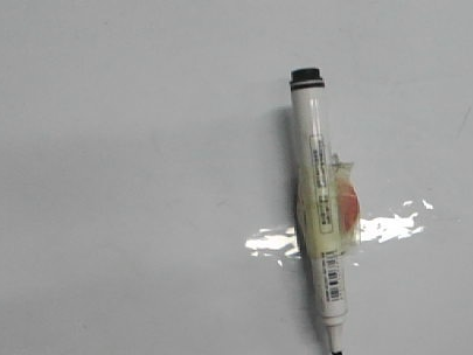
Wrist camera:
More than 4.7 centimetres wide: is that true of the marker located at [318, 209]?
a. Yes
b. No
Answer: b.
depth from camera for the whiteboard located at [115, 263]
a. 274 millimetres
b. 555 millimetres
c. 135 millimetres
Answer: a.
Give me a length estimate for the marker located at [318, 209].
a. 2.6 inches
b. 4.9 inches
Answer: b.
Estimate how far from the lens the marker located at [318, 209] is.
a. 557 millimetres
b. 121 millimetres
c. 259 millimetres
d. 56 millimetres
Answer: c.
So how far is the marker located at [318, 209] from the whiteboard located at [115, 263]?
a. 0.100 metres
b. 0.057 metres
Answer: a.
